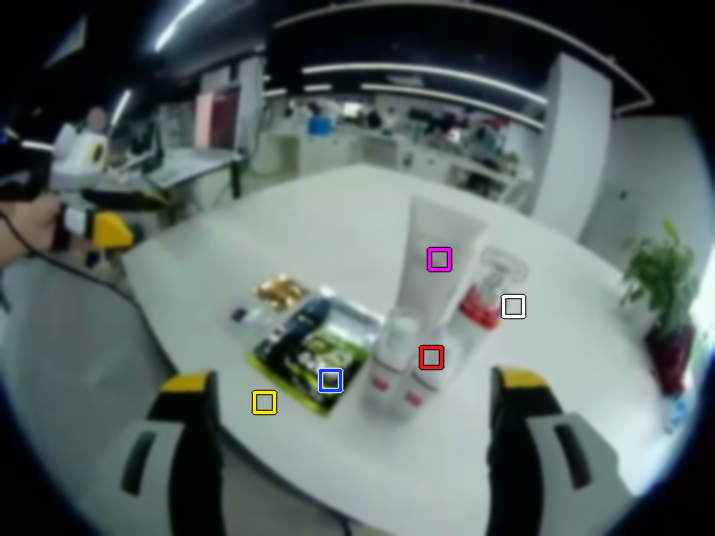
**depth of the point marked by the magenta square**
6.8 inches

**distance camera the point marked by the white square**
14.1 inches

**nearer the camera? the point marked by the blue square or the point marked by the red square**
The point marked by the red square

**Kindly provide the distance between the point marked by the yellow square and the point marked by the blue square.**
3.0 inches

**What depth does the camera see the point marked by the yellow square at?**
8.0 inches

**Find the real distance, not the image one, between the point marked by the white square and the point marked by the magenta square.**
11.9 inches

